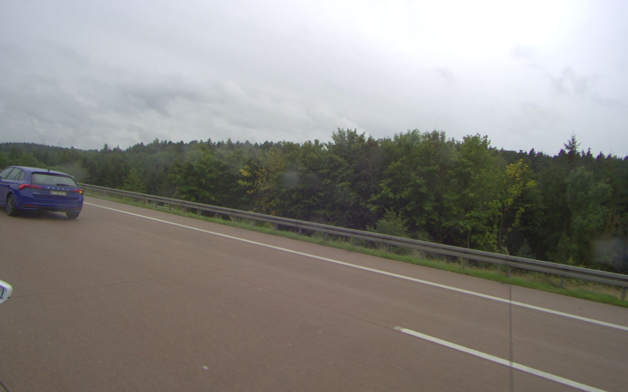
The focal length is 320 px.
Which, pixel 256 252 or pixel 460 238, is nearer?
pixel 256 252

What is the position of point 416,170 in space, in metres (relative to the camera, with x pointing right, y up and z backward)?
(12.79, 4.19, -40.93)

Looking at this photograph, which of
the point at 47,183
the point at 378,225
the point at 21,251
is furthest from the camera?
the point at 378,225

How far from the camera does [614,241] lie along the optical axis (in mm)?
34605

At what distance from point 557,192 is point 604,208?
4337 millimetres

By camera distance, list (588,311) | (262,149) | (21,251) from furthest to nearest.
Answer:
1. (262,149)
2. (588,311)
3. (21,251)

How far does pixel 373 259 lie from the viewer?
34.4ft

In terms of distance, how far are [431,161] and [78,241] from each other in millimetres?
34884

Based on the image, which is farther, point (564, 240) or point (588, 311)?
point (564, 240)

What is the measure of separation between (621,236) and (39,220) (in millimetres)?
49104

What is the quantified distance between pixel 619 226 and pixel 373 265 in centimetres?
4051

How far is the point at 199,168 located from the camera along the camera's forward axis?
2080 inches

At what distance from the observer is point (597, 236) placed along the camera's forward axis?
1210 inches

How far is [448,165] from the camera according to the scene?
3646cm

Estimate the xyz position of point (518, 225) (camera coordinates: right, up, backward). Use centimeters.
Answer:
(2197, -221, -3499)

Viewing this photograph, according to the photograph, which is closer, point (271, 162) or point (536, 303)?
point (536, 303)

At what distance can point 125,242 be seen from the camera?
790cm

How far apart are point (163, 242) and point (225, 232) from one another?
14.0 ft

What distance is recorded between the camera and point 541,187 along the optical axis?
41.7 meters

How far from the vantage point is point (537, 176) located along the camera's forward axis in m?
39.8

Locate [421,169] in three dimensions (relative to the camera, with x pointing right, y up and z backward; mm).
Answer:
(11745, 3768, -35745)

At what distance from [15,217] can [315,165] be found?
38420 mm

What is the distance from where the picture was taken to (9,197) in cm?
948
